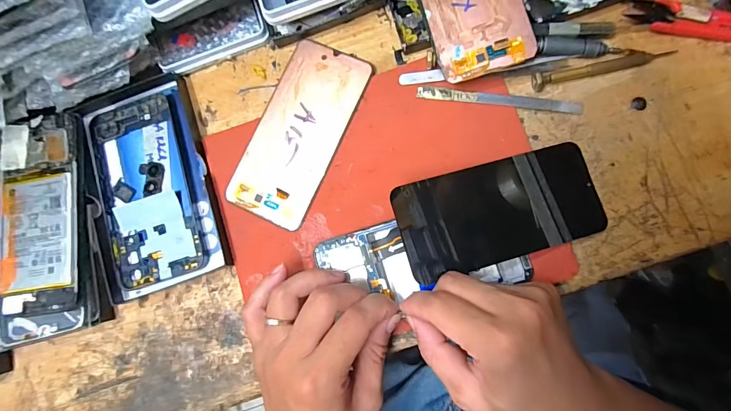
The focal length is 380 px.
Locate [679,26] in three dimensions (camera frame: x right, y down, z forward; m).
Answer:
(0.239, -0.136, 0.280)

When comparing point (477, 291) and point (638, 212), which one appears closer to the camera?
point (477, 291)

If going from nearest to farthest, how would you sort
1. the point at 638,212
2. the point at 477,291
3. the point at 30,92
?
the point at 477,291
the point at 638,212
the point at 30,92

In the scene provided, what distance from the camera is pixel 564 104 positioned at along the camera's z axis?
290 millimetres

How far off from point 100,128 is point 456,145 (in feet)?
1.004

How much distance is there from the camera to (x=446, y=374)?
9.63 inches

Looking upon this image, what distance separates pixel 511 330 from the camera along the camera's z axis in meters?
0.206

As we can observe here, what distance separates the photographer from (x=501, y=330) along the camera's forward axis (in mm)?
206

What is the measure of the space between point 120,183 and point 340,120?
200 mm

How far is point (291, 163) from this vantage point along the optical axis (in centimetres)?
31.3

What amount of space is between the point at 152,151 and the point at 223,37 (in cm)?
11.5

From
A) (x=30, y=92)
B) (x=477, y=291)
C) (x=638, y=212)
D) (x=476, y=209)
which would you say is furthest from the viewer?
(x=476, y=209)

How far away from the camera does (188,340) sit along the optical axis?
315mm

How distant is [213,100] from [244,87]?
0.030m

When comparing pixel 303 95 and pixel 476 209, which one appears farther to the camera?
pixel 476 209

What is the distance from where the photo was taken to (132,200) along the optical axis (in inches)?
13.20

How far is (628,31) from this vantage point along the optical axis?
11.47 inches

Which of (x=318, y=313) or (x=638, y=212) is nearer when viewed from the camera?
(x=318, y=313)

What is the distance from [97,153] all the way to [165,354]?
181 mm

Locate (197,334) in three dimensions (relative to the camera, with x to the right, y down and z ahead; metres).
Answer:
(-0.136, 0.105, 0.315)

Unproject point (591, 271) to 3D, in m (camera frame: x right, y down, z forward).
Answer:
(0.168, 0.049, 0.277)

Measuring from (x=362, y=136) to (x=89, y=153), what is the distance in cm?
23.5

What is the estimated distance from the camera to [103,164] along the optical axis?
33.8 centimetres
